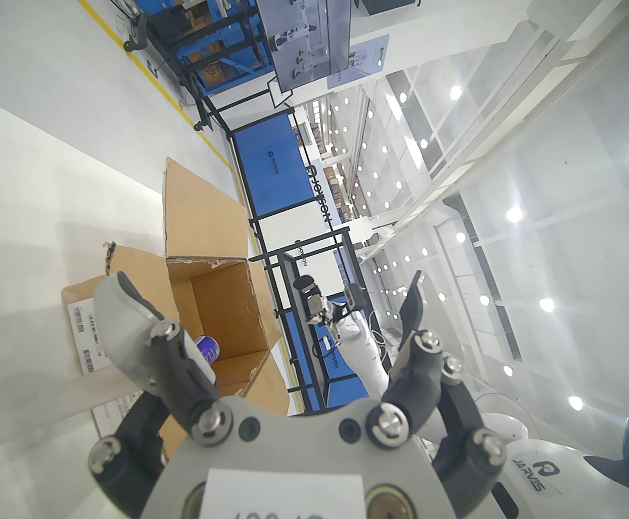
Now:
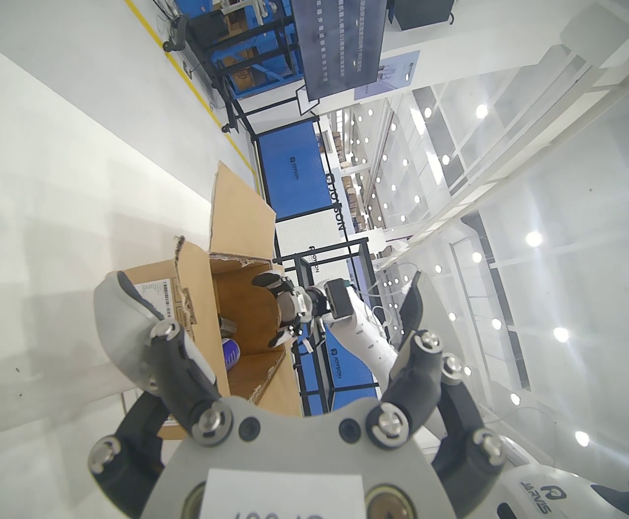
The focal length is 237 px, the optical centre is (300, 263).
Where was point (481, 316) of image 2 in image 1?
[469, 294]
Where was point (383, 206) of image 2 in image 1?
[367, 194]
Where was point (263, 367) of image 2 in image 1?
[245, 369]
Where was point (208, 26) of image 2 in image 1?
[169, 21]
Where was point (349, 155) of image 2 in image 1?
[329, 146]
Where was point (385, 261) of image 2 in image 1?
[372, 248]
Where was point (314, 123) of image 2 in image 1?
[290, 115]
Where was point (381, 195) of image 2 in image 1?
[364, 184]
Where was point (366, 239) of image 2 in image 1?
[347, 228]
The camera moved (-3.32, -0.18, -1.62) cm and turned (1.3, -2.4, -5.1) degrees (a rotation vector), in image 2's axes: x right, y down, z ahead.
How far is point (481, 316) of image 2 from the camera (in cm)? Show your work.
Same point in image 1: (469, 294)
Lens distortion: too large to triangulate
Depth by eye ≈ 467.3 cm
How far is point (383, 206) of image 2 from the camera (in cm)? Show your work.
Same point in image 1: (367, 194)
Lens distortion: small
With the camera's turn undone = (367, 194) rotated by (-1.3, 2.4, 5.1) degrees = (383, 206)
Disparity in x = 383 - 383 = 0 px, too small to triangulate
Depth by eye ≈ 584.3 cm
